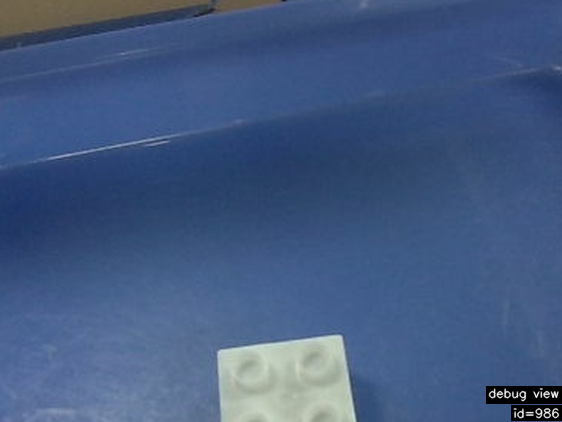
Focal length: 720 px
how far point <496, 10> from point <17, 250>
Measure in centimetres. roughly 17.6 cm
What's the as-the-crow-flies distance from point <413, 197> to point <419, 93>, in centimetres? roughly 4.8 cm
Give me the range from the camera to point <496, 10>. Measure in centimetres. roughly 24.9 cm
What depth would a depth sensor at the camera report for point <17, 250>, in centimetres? roughly 23.0 cm
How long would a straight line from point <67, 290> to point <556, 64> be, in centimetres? roughly 18.4 cm
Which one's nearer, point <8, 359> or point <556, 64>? point <8, 359>
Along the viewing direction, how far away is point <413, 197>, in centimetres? roughly 23.2 cm
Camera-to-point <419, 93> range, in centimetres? roughly 26.1 cm
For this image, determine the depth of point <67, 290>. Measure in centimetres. roughly 21.9 cm
